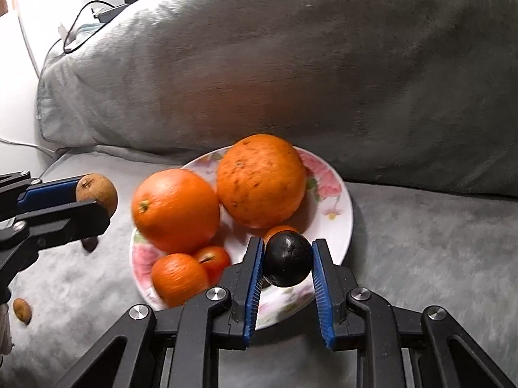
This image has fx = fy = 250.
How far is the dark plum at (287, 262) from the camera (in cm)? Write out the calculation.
Actual size: about 2.7 cm
Opposite edges: (286, 287), (289, 230)
Size in the image = sqrt((289 - 286)^2 + (287 - 230)^2) = 57 px
Depth = focal length * actual size / size in the image = 250 * 2.7 / 57 = 11.8 cm
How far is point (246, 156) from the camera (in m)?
0.181
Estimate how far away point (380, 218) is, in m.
0.197
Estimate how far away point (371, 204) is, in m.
0.209
